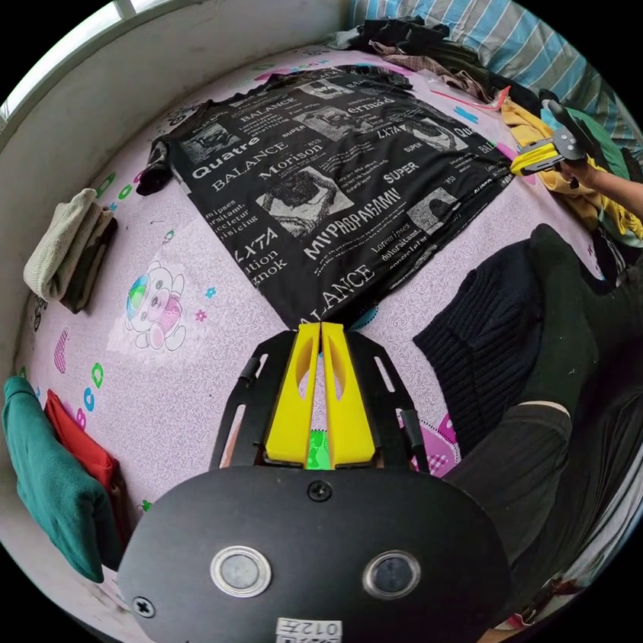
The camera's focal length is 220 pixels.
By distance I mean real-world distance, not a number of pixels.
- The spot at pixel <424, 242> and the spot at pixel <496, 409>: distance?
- Roughly 9.4 in.
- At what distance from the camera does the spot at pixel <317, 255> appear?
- Roughly 10.5 in.
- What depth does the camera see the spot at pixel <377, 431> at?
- Roughly 2.6 in.
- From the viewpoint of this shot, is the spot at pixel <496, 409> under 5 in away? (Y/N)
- N.
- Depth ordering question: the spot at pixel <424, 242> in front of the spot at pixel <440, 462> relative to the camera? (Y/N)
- N.
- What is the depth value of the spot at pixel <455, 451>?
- Roughly 8.5 in.
